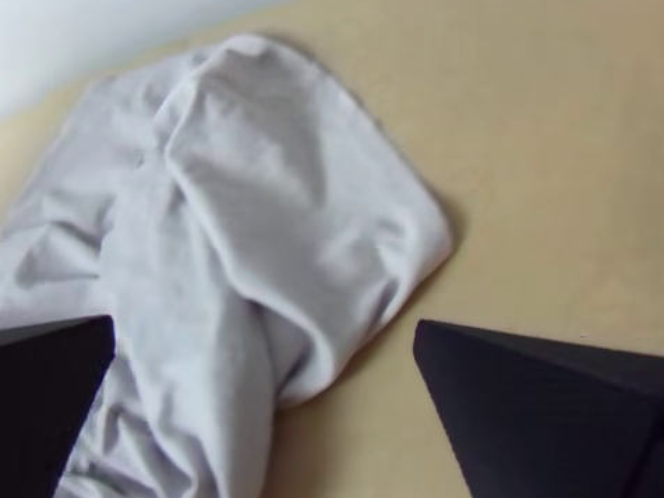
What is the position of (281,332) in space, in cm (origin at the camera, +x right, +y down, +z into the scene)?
(-2.9, 4.9, 27.5)

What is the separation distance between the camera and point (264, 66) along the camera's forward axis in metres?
0.398

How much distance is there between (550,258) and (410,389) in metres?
0.107

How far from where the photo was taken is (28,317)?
1.212ft

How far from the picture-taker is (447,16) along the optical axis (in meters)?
0.362

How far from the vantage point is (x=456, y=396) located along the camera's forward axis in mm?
93

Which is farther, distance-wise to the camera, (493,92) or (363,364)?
(493,92)

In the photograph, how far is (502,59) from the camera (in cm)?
32.3

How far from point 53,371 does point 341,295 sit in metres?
0.217

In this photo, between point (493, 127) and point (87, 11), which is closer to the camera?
point (493, 127)

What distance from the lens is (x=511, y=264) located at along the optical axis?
0.263m

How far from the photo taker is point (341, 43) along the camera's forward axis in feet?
1.277

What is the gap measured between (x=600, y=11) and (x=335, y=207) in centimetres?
27.2

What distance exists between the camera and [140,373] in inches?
11.17

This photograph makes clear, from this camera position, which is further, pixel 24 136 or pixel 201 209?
pixel 24 136

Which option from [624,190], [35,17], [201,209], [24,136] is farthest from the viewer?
[24,136]

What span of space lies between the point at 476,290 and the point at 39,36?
22.71 inches

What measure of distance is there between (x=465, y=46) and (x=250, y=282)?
0.794 feet

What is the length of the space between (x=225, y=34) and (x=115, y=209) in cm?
22.5

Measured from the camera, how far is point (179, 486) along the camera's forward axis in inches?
9.91

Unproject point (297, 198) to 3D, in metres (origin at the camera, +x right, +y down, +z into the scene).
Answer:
(-0.023, -0.034, 0.324)

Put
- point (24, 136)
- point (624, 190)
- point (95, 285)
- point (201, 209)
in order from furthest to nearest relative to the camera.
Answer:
point (24, 136), point (95, 285), point (201, 209), point (624, 190)

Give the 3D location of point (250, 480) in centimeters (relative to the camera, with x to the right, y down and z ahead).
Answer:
(-4.0, 12.6, 23.5)
